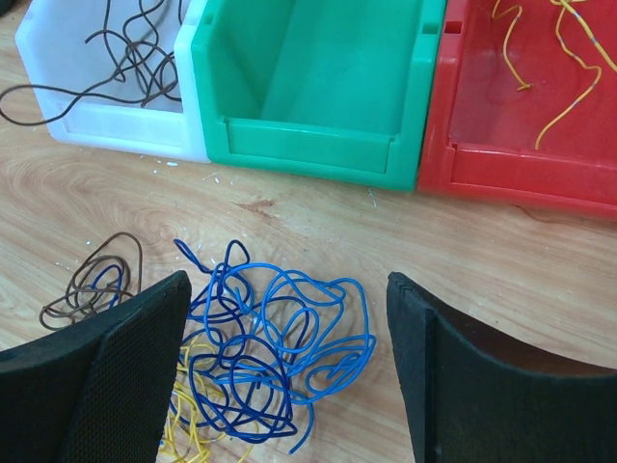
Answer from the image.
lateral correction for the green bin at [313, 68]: right
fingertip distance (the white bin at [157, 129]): 15.2 centimeters
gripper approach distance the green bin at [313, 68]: 18.6 centimeters
